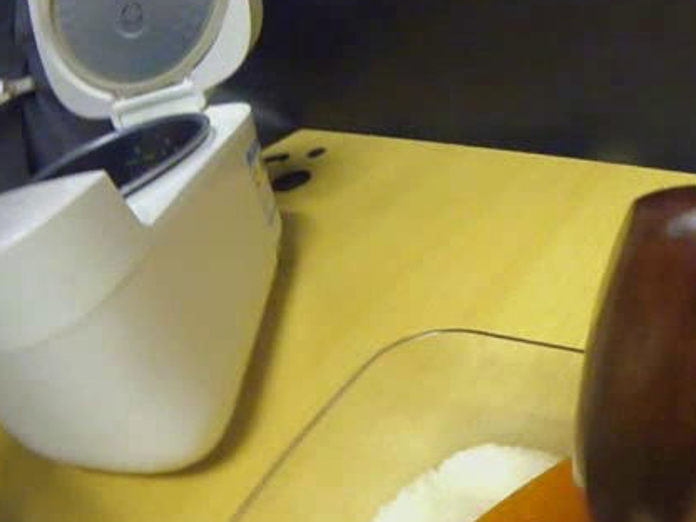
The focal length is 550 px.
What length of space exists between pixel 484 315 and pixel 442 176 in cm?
24.7

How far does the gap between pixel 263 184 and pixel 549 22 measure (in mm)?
279

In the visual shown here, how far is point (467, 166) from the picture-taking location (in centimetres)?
56.8

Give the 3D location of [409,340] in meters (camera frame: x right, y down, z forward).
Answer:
(0.040, 0.061, 0.369)

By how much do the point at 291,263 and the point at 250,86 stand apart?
0.349m

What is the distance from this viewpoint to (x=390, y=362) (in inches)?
14.04

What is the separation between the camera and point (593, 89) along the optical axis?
419mm

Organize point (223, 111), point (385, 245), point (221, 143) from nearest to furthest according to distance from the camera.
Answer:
1. point (221, 143)
2. point (223, 111)
3. point (385, 245)

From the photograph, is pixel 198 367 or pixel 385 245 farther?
pixel 385 245

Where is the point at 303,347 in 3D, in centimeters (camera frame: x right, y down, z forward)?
(-3.7, 7.0, 39.9)

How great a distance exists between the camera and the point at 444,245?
0.453 metres

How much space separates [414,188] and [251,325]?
267mm

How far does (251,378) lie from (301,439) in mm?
76

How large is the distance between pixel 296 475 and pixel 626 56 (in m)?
0.434

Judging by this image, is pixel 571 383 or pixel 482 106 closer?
pixel 571 383

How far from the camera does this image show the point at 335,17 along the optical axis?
51.6 cm

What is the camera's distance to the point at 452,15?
436mm

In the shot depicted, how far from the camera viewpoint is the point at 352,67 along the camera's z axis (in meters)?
0.573

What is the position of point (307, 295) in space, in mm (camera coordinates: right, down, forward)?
(-36, 31, 452)

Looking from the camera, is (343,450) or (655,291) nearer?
(655,291)

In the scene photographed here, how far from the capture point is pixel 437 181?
556 mm

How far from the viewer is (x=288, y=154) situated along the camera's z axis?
2.446ft

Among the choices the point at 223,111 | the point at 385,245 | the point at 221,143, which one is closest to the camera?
the point at 221,143
